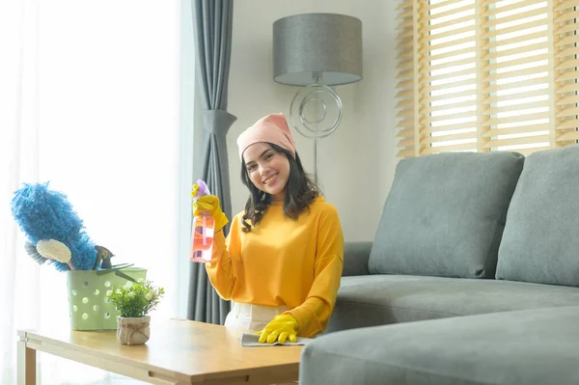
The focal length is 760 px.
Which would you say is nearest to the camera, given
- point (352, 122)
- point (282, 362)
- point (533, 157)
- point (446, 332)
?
point (446, 332)

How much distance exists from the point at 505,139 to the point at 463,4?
0.77 metres

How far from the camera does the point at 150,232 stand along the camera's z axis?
142 inches

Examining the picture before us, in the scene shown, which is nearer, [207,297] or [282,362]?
[282,362]

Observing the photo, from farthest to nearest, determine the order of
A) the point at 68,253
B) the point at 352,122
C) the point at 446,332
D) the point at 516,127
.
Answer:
the point at 352,122
the point at 516,127
the point at 68,253
the point at 446,332

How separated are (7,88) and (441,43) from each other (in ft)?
6.85

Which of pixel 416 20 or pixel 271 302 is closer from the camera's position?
pixel 271 302

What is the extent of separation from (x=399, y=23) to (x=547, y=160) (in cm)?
167

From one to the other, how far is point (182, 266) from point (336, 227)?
1.49m

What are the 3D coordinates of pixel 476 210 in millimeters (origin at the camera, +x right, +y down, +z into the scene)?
(714, 70, 2918)

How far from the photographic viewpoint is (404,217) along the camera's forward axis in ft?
10.3

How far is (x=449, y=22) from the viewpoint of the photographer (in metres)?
3.83

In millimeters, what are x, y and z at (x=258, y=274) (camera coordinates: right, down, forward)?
(-101, 263, 2451)

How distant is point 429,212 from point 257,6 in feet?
5.57

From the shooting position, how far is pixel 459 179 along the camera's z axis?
3.04 m

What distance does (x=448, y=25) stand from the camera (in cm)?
383

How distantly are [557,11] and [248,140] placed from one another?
1668 mm

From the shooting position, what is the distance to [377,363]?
98cm

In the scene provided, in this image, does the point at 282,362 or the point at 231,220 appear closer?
the point at 282,362

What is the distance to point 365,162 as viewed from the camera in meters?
4.32

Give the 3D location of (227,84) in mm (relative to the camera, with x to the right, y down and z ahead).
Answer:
(-309, -537, 3795)

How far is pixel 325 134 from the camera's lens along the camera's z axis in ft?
13.5

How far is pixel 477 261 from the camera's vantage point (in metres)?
2.82
